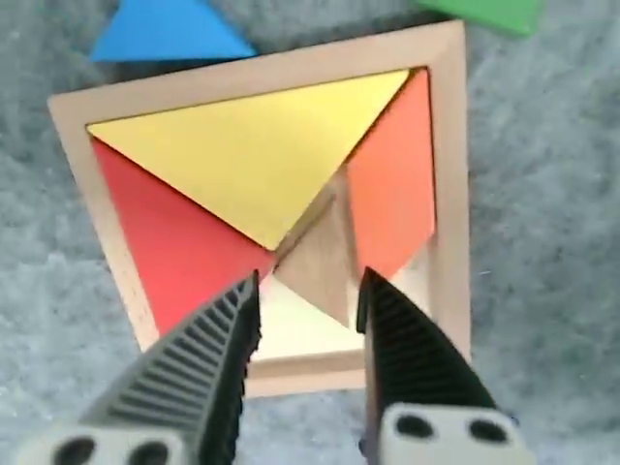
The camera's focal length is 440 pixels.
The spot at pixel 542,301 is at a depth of 6.3 inches.
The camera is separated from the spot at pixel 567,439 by 7.6 inches.
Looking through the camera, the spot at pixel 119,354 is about 6.9 inches away.
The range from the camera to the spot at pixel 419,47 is 4.7 inches.
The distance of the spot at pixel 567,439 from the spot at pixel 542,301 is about 3.1 inches.
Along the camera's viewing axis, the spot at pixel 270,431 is 7.6 inches out.
